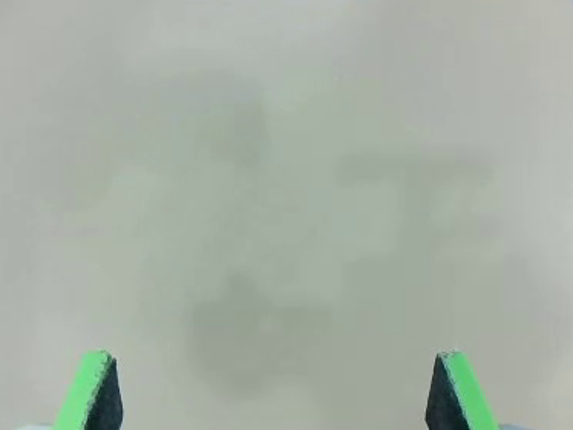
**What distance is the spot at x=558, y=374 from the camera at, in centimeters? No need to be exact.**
31 cm

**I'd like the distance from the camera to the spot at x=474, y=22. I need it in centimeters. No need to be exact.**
32 cm

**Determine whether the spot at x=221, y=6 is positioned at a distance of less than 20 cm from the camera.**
nope

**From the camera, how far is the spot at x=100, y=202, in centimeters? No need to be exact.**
26 cm

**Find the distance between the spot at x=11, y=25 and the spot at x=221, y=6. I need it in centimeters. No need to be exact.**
11 cm

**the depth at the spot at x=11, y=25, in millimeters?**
261 mm

